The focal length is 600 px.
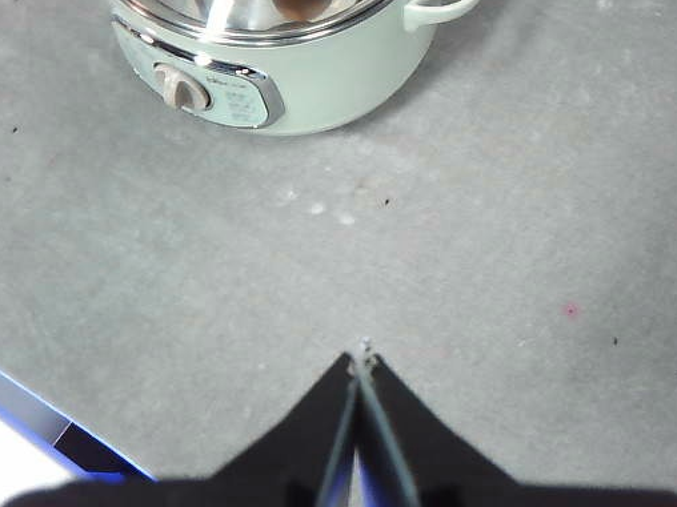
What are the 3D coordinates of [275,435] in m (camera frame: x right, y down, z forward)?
(-0.009, 0.028, 0.091)

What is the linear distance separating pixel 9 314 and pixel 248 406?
187 mm

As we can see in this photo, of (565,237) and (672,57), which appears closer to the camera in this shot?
(565,237)

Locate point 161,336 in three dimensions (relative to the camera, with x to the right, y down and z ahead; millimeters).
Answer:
(-127, 60, 441)

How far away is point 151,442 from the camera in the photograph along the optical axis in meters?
0.423

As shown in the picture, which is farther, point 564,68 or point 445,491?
point 564,68

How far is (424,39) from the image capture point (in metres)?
0.425

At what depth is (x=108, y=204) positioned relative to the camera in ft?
1.535

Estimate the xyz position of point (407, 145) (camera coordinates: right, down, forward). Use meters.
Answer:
(0.054, -0.085, 0.471)

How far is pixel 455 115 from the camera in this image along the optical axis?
0.475 metres

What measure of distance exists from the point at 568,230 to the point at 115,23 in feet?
1.134

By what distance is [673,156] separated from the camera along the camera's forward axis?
457 mm

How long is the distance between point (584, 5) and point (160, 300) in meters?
0.416

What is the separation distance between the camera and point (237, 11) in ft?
1.567

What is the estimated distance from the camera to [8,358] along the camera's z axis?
1.447 ft

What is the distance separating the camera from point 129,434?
0.425 metres

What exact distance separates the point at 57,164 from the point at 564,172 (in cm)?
39.2

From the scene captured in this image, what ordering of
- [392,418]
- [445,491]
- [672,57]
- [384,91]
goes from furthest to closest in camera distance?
[672,57] > [384,91] > [392,418] > [445,491]

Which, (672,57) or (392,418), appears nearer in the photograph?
(392,418)

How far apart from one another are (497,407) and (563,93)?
25.3 centimetres

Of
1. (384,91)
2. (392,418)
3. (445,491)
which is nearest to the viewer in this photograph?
(445,491)

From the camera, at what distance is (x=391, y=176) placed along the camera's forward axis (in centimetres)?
46.5

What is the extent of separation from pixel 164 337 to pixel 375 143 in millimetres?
216
